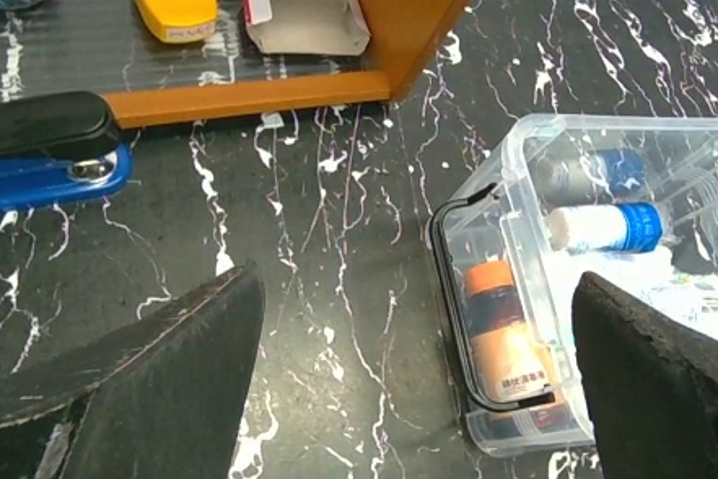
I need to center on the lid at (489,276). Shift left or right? right
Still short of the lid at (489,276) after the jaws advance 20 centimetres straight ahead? no
